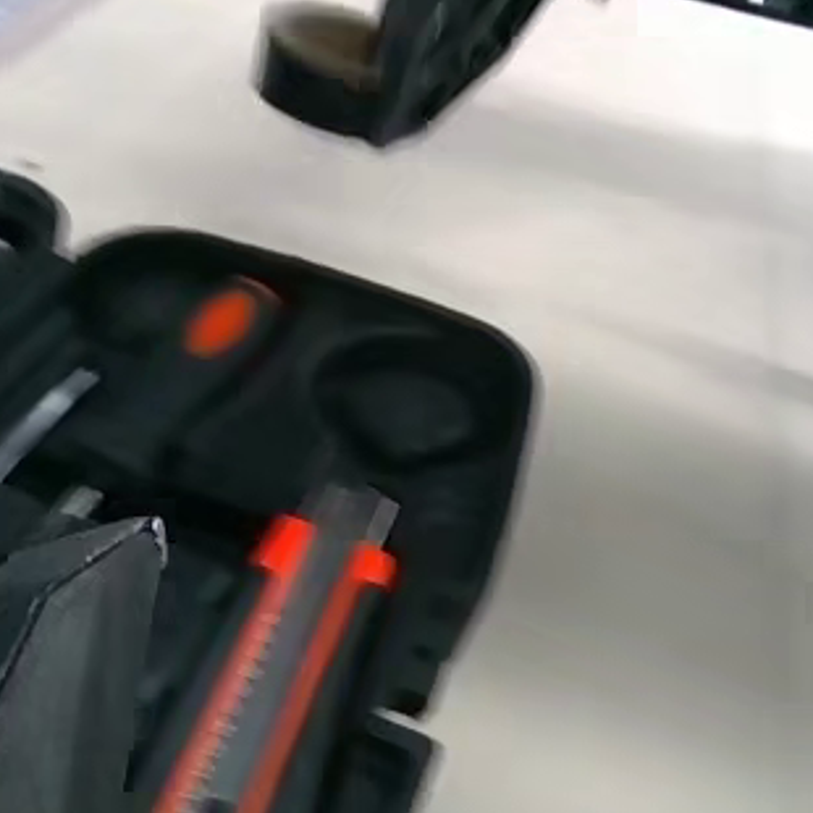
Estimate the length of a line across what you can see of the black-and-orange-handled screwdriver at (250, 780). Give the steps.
Actual span ≈ 2.8 cm
Opposite edges: (178, 750), (316, 808)
Span in the image = sqrt((316 - 178)^2 + (808 - 750)^2) = 150 px
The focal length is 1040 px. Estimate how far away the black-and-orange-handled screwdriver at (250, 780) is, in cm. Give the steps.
Distance = focal length * actual span / span in the image = 1040 * 2.8 / 150 = 19.4 cm
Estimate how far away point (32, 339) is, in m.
0.27
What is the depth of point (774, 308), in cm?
37.8
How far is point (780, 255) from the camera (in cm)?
40.9
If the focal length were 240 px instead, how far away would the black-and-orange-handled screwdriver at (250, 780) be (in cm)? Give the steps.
Distance = focal length * actual span / span in the image = 240 * 2.8 / 150 = 4.5 cm
